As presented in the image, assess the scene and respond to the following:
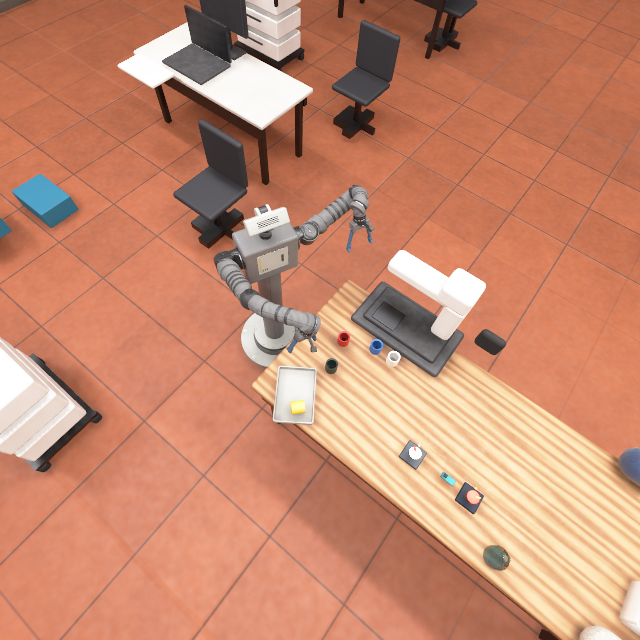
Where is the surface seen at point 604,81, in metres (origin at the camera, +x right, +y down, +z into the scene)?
(3.612, -3.028, 5.234)

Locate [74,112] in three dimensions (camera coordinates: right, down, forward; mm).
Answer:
(-2670, -2256, 4482)

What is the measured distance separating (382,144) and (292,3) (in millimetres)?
1830

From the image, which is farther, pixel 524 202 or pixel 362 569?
pixel 524 202

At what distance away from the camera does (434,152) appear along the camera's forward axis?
175.51 inches

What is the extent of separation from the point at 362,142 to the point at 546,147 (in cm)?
206.0

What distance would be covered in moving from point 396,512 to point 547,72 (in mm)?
5641

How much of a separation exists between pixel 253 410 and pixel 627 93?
5937mm

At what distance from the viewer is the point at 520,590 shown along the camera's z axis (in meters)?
1.92

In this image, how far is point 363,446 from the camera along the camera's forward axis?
2.20 meters

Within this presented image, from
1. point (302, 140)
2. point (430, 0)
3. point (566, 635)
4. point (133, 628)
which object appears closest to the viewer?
point (566, 635)

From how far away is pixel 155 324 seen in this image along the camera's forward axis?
3336 mm

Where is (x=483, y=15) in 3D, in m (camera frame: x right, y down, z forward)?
(2.321, -4.323, 5.852)

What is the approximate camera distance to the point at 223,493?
9.095 feet

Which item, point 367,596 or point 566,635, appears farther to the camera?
point 367,596

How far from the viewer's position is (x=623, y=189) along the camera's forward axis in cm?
432.9

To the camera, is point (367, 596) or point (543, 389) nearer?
point (367, 596)

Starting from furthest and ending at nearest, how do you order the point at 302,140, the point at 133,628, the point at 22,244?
the point at 302,140
the point at 22,244
the point at 133,628

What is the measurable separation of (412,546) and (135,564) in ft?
5.75

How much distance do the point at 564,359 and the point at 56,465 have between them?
3887mm

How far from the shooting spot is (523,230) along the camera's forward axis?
4.00m

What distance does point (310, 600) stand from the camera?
99.01 inches

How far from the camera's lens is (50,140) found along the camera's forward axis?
13.988 ft
